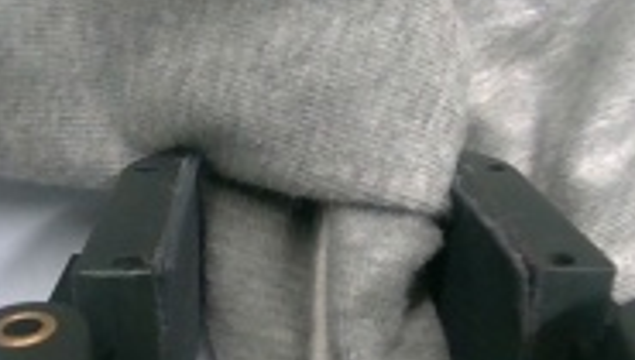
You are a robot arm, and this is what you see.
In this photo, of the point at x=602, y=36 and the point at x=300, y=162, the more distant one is the point at x=602, y=36.
